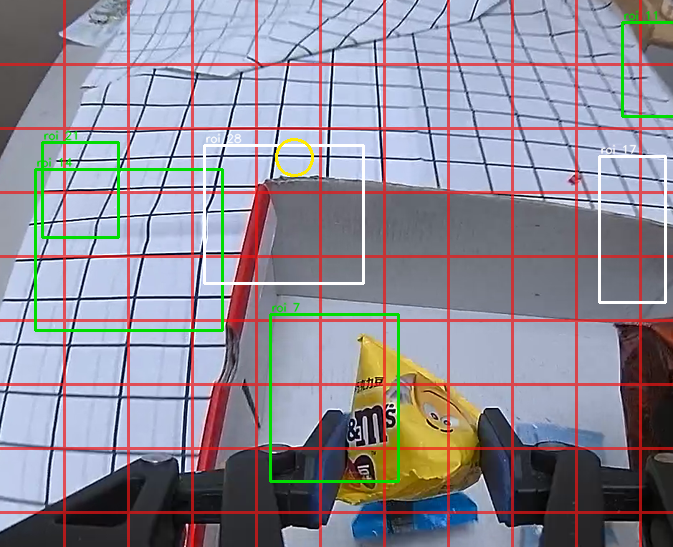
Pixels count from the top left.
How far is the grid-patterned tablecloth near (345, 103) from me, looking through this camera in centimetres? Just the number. 51.8
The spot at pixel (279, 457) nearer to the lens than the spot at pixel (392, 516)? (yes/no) Yes
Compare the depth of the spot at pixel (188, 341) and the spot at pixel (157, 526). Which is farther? spot at pixel (188, 341)
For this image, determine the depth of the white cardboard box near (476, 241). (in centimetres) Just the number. 32.0
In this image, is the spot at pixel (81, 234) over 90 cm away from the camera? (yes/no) No
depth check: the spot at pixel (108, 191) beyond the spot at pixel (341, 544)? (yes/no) Yes
